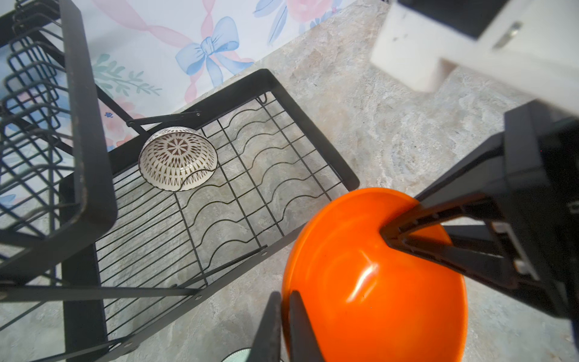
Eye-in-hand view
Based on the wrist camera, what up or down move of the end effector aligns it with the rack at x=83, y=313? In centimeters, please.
Down: 17.6 cm
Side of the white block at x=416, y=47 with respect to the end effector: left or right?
Right
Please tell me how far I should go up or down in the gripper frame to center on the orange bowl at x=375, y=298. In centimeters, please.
Down: 3.6 cm
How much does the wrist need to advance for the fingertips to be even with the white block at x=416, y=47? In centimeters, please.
About 2.4 cm
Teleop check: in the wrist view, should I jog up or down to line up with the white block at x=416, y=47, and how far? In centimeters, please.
Up: 9.7 cm
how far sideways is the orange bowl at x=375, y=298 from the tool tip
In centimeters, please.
Right: 6.2 cm
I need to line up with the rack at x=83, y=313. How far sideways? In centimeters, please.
Left: 26.8 cm
